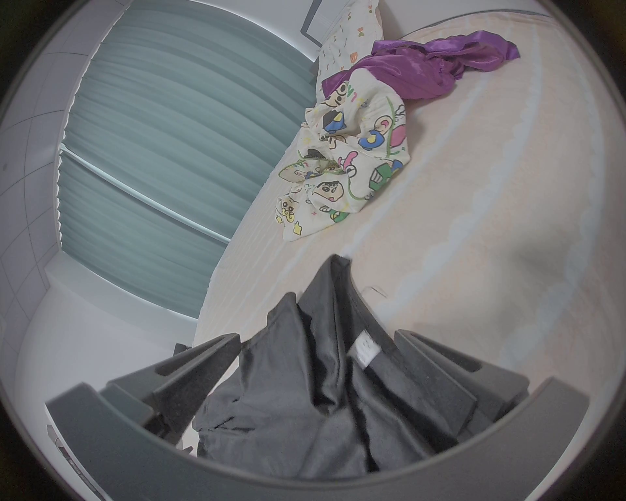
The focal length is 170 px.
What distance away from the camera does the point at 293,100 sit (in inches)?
43.23

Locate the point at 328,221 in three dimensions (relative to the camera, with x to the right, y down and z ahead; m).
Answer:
(0.021, -0.039, 0.221)

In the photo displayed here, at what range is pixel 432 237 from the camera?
11.1 centimetres

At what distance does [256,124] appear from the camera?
3.700 ft

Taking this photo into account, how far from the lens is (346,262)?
6.58 inches

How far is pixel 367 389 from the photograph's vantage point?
89 millimetres

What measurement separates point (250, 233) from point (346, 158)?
57.7 cm

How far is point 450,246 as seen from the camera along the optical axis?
9.8 centimetres

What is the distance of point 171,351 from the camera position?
1.630m

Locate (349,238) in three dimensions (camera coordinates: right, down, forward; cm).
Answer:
(4.1, -1.4, 18.6)

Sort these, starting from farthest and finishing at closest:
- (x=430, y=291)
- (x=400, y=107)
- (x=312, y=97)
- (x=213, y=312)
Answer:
1. (x=312, y=97)
2. (x=213, y=312)
3. (x=400, y=107)
4. (x=430, y=291)

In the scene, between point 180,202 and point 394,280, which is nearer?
point 394,280

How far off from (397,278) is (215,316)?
70.4 cm

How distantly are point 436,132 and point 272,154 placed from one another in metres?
1.432

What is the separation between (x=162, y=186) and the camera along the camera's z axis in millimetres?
1139

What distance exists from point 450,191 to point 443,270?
0.066 meters

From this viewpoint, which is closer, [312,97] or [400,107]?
[400,107]

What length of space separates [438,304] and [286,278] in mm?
208

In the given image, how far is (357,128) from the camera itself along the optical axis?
17.1 cm

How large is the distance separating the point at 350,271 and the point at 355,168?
0.104 metres

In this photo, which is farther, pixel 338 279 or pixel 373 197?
pixel 373 197

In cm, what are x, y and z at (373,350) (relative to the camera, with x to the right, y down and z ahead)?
(4.4, 7.2, 10.7)

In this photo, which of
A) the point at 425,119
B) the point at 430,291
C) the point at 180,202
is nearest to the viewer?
the point at 430,291
